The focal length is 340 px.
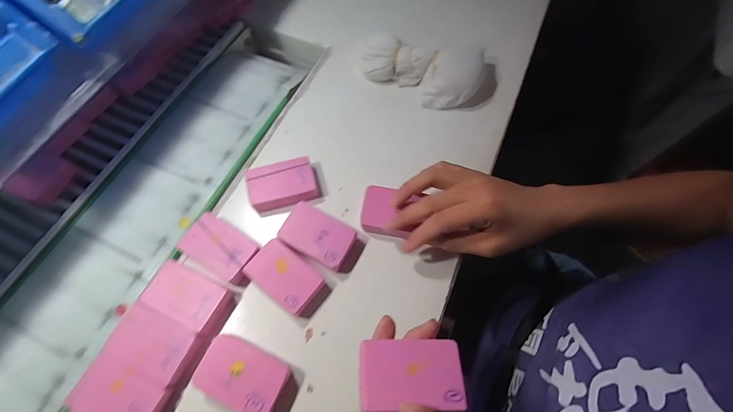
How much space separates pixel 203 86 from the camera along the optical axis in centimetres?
43.5

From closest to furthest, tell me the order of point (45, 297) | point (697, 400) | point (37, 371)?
point (697, 400) < point (37, 371) < point (45, 297)

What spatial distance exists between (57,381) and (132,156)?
0.758ft

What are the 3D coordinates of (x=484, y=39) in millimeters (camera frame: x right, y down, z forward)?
(314, -442, 890)

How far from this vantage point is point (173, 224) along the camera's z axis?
0.348m

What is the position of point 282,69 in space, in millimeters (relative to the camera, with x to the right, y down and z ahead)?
(-115, -189, 462)

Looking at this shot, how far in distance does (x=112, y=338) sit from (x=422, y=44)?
89.9 centimetres

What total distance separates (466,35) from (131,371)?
0.959 m

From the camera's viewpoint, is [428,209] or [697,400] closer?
[697,400]

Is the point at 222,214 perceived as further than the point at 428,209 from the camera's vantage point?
Yes

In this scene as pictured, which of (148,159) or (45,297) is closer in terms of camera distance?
(45,297)

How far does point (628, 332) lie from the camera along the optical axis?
0.763 feet

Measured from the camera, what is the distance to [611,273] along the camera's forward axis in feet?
1.543

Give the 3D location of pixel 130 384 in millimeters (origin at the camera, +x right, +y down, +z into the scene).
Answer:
(-196, 148, 277)

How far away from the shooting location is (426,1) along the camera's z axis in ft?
2.546

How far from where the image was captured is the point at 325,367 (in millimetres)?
303

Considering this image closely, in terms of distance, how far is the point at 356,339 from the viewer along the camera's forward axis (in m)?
0.314

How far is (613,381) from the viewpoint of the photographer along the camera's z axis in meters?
0.221

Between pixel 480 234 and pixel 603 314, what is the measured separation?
0.354 ft

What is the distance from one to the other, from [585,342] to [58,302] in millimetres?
459

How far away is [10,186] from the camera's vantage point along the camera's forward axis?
34.5 centimetres

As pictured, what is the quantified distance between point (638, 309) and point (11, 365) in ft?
1.687

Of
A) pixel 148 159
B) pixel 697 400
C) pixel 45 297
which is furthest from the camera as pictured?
pixel 148 159
